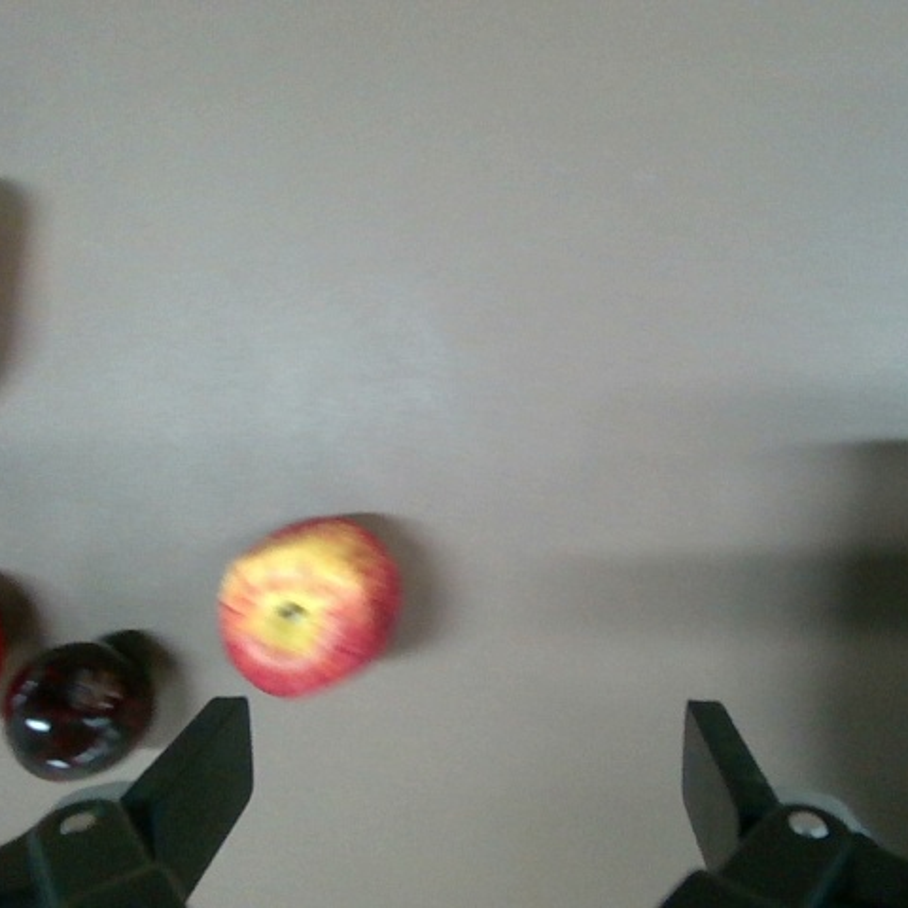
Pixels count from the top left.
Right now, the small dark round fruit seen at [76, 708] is 234 millimetres from the gripper tips.
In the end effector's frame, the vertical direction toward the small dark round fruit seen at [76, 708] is down.
